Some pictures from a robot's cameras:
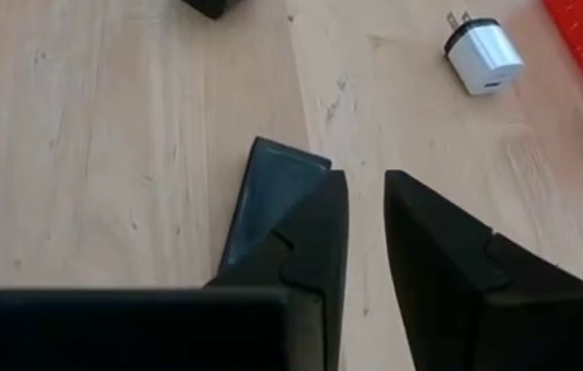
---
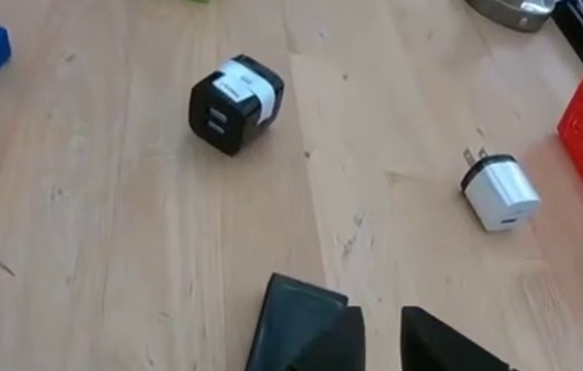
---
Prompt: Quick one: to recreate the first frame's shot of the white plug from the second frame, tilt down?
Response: Yes.

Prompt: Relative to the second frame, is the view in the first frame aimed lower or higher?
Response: Lower.

